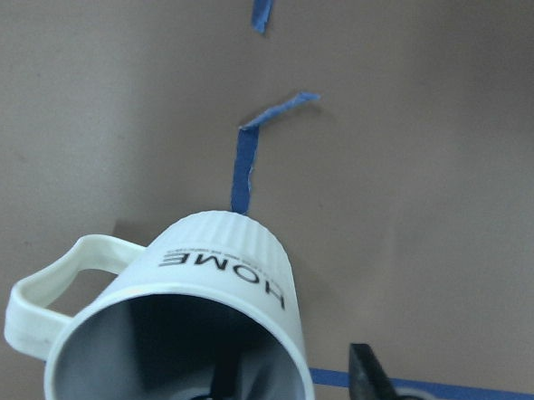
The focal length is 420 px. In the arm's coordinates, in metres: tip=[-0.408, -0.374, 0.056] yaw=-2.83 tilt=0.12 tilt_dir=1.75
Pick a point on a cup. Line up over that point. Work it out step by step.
Cup: pixel (117, 364)
Going straight down, the gripper lands at: (293, 369)
Gap right in the image ≈ -0.071 m
Gap up in the image ≈ 0.000 m
Image right, in the arm's axes = (cos(yaw), sin(yaw)) = (cos(-2.83), sin(-2.83)) = (-0.952, -0.307)
Image up, in the arm's axes = (-sin(yaw), cos(yaw)) = (0.307, -0.952)
Move = gap right × image right + gap up × image up = -0.071 × (-0.952, -0.307) + 0.000 × (0.307, -0.952) = (0.068, 0.022) m
Target = tip + move = (-0.408, -0.374) + (0.068, 0.022) = (-0.340, -0.352) m
Length of the move = √(0.068² + 0.022²) = 0.071 m
Lined up to begin with (within 0.02 m)? 0.071 ≥ 0.02, so no
